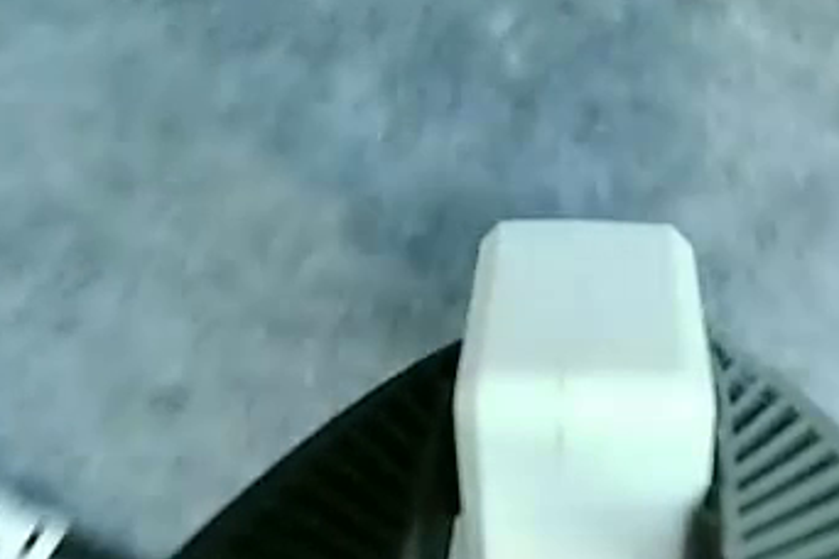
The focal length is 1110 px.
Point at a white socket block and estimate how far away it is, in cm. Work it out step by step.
Pixel: (582, 538)
Opposite edges: (459, 490), (702, 490)
Size in pixels = 702 - 459 = 243 px
Actual size ≈ 2.4 cm
Depth = focal length · actual size / size in pixels = 1110 · 2.4 / 243 = 11.0 cm
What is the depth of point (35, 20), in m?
0.122
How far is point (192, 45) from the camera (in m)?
0.123
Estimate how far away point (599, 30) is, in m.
0.121
